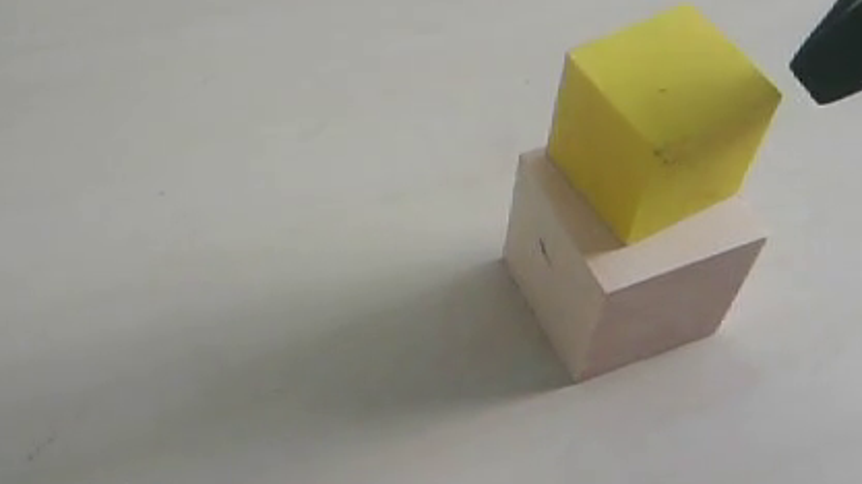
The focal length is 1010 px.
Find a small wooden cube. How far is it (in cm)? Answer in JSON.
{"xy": [617, 303], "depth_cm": 42.1}
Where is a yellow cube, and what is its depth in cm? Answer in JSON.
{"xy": [664, 106], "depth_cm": 38.3}
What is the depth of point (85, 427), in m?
0.46
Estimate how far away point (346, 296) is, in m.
0.50
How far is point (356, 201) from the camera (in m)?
0.53
